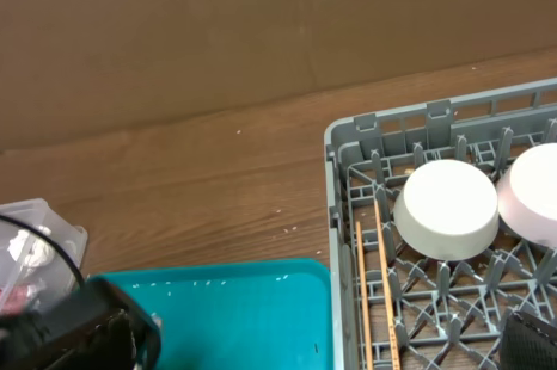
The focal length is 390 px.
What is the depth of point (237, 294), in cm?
52.4
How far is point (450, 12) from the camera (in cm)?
58.7
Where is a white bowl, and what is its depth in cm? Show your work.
Position in the image: (445, 209)
Endpoints: (395, 210), (496, 210)
Size in the image = 496 - 395 = 101 px
Actual size ≈ 10.6 cm
Depth = focal length · actual size / size in the image = 390 · 10.6 / 101 = 40.9 cm
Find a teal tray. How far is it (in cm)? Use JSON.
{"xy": [243, 312], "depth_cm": 50.7}
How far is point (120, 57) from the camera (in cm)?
66.4
